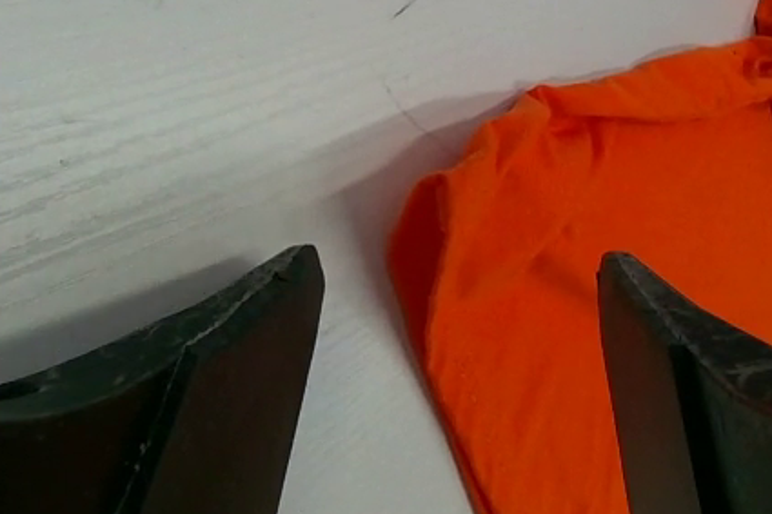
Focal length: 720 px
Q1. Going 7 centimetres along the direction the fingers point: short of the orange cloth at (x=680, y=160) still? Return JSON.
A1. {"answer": true}

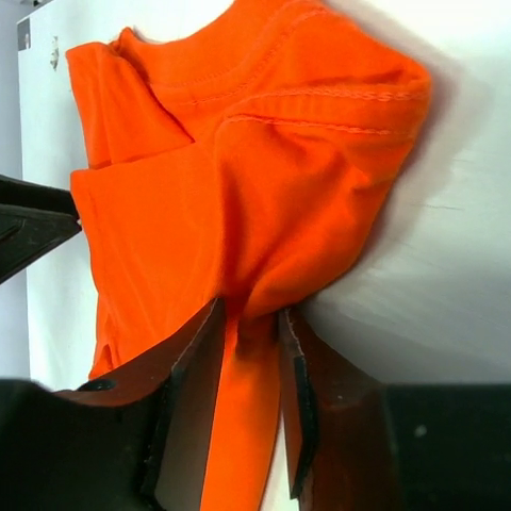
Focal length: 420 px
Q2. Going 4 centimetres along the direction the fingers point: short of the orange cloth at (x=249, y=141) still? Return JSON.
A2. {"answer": false}

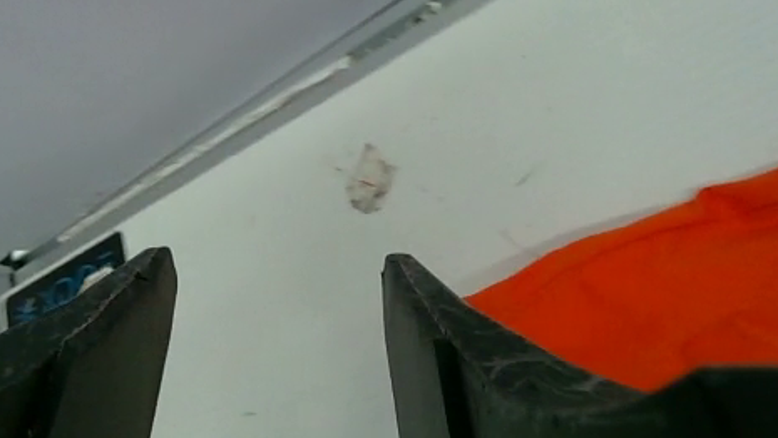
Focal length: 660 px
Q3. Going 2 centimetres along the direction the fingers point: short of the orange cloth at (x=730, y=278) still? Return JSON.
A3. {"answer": true}

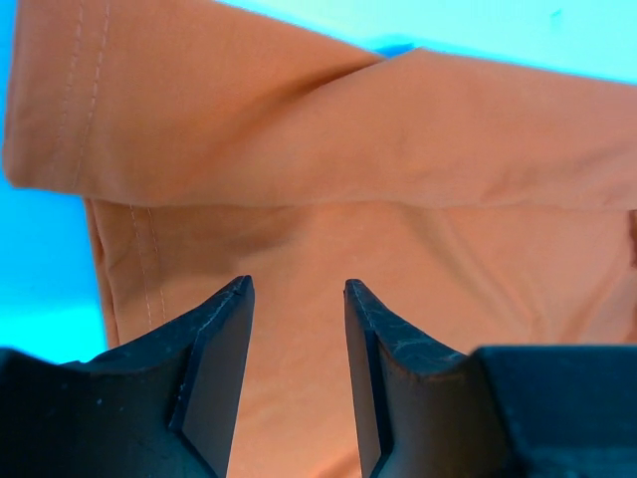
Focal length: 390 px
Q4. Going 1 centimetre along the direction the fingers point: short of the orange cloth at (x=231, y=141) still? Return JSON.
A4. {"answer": true}

